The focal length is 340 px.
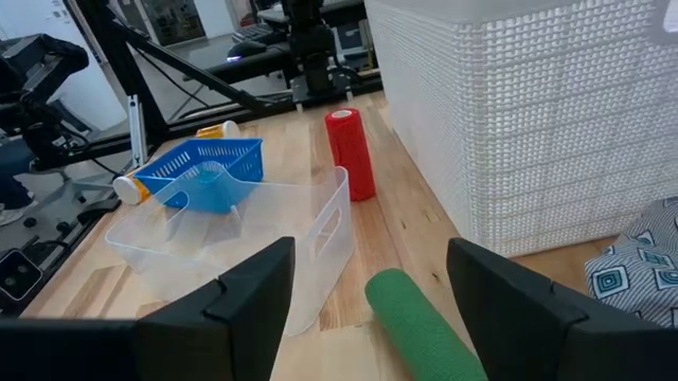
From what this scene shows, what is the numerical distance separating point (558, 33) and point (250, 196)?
0.319 metres

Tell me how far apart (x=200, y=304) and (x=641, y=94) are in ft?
0.904

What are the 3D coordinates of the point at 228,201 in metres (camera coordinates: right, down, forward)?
(-0.133, 0.011, 0.410)

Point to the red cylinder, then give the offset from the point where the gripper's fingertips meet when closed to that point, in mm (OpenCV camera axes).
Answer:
[350, 153], offset (1, -59, 260)

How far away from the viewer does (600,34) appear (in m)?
0.191

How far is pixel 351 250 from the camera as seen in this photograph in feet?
1.080

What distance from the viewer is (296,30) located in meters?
0.651

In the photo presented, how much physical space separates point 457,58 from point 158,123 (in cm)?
68.6

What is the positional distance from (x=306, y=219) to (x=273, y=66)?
0.781m

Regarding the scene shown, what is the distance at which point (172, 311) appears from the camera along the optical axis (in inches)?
2.37

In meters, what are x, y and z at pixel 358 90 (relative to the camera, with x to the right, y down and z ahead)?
(0.040, -0.215, 0.729)

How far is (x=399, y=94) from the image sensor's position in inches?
16.24

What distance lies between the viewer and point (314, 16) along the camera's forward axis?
0.636 meters

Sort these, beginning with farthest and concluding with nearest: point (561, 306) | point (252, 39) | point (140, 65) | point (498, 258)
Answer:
point (252, 39) → point (140, 65) → point (498, 258) → point (561, 306)

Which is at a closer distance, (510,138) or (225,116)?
(510,138)

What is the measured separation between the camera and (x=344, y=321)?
271 millimetres

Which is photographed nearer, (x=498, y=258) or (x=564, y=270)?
(x=498, y=258)

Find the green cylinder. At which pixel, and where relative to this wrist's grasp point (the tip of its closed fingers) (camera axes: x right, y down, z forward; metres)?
(418, 322), offset (0.040, 0.065, 0.110)

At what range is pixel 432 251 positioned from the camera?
0.315m
